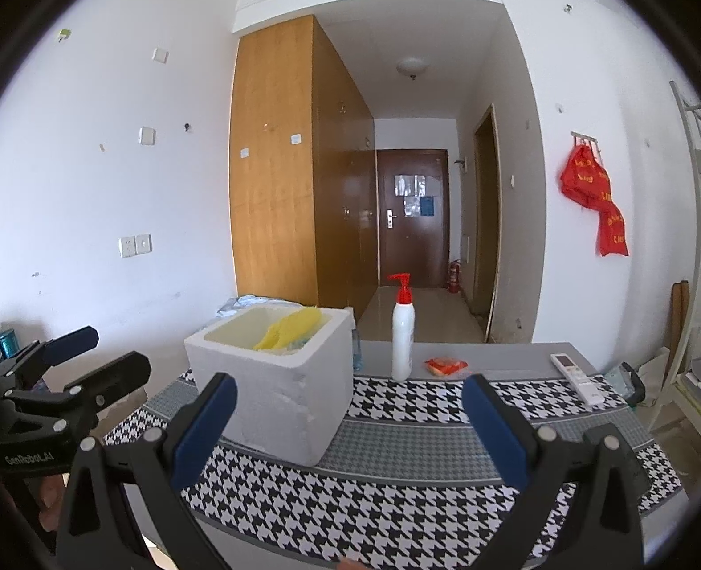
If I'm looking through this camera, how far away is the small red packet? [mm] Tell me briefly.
Its depth is about 486 millimetres.

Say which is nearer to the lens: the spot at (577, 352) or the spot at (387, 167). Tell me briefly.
The spot at (577, 352) is nearer.

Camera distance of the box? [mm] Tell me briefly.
I'd say 263 millimetres.

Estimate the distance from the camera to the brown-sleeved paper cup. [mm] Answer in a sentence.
I don't see the brown-sleeved paper cup anywhere in the frame.

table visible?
Yes.

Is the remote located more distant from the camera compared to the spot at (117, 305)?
No.

